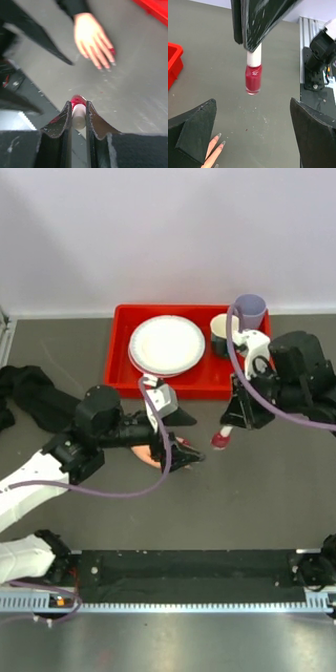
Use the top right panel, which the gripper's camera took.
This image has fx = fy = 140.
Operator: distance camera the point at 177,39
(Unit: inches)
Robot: 19.9
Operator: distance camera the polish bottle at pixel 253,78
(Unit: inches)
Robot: 6.3
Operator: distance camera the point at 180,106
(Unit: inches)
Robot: 14.8
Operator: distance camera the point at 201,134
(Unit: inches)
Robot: 4.3
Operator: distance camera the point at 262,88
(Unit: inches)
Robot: 17.2
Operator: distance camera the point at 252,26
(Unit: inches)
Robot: 4.7
